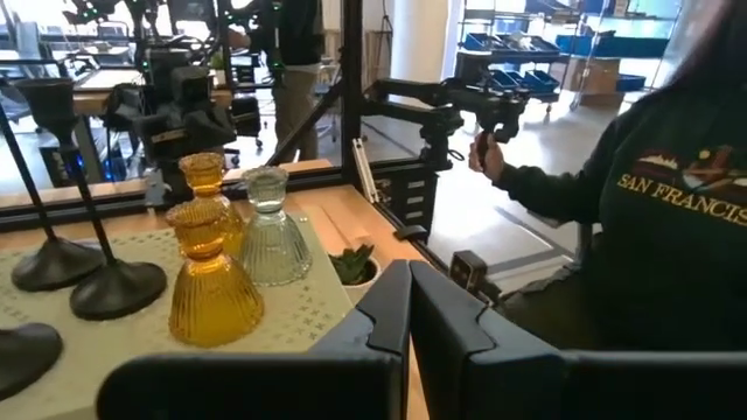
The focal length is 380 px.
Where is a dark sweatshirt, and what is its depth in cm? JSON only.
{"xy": [657, 187], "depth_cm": 61.5}
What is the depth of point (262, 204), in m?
0.330
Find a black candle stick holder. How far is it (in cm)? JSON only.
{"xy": [123, 286], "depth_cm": 30.0}
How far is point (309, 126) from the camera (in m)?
0.825
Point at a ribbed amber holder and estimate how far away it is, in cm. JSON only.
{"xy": [216, 303], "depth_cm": 27.7}
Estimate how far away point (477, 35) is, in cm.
413.8
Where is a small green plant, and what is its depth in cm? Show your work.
Pixel: (348, 263)
Edges: (351, 249), (358, 284)
Size in pixels = sqrt((358 - 351)**2 + (284 - 249)**2) = 36 px
Actual size ~ 4.5 cm
Depth = focal length * actual size / size in pixels = 380 * 4.5 / 36 = 47.5 cm
